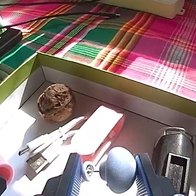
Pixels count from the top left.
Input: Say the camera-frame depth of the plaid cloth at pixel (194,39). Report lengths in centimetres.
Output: Close to 25.1 cm.
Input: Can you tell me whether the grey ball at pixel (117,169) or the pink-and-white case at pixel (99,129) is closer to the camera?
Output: The grey ball sits closer.
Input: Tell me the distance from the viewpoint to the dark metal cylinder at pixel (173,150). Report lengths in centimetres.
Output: The camera is 12.5 cm from the dark metal cylinder at pixel (173,150).
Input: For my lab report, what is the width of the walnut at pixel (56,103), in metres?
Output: Somewhere near 0.029 m.
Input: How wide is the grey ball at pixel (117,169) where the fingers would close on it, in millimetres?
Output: Best guess: 21 mm.
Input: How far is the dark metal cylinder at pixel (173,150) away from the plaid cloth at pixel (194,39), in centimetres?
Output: Best guess: 18.4 cm.
